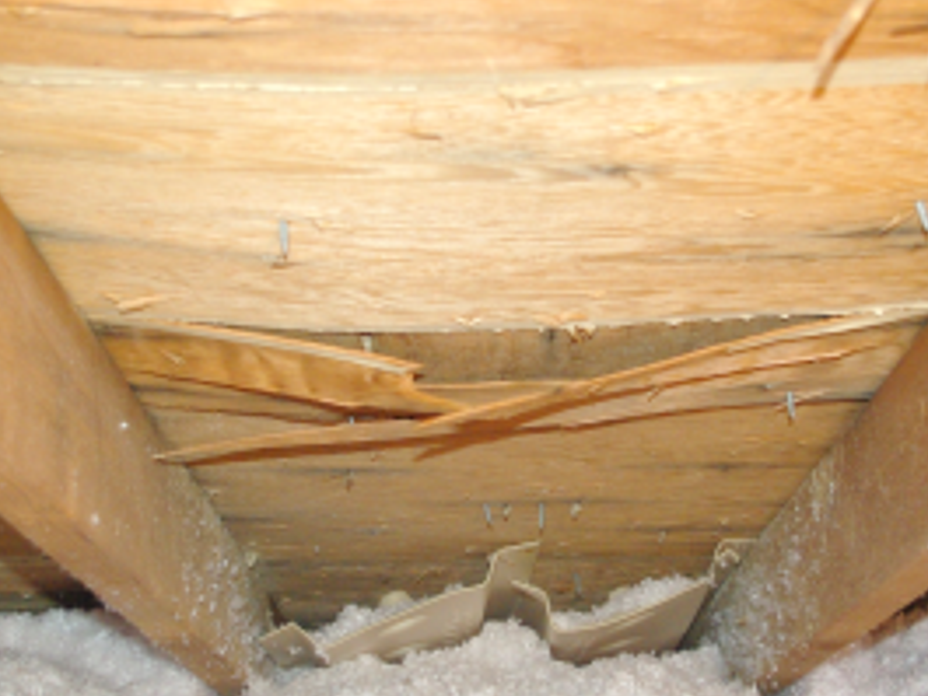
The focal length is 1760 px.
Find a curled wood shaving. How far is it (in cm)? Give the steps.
Location: (551, 400)
Endpoints: (159, 456), (901, 316)
Apparent size = √((901 − 159)² + (456 − 316)²) = 755 px
Physical size ≈ 36.3 cm
Distance = focal length × physical size / apparent size = 1760 × 36.3 / 755 = 84.6 cm
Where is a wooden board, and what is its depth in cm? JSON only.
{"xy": [516, 187], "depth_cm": 72.4}
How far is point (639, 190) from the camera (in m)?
0.729
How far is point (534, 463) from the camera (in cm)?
96.5
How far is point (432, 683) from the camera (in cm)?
104.4
